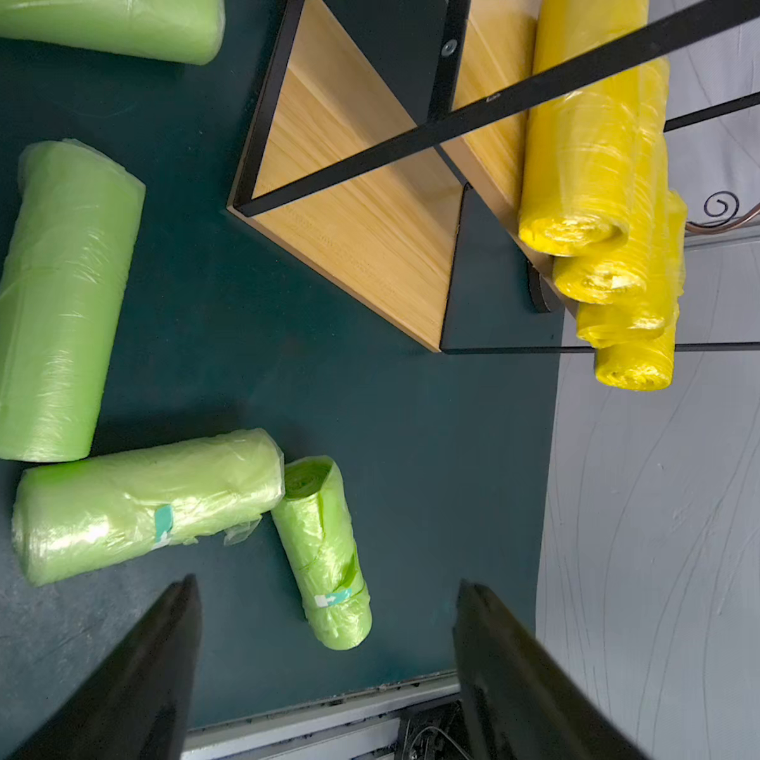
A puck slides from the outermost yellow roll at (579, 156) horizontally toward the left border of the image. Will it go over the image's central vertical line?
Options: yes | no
yes
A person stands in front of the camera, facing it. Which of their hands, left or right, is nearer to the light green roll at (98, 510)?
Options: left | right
right
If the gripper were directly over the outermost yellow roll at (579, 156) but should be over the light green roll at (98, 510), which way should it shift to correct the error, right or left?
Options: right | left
left
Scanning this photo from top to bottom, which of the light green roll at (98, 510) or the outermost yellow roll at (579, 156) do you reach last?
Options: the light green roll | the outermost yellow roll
the light green roll
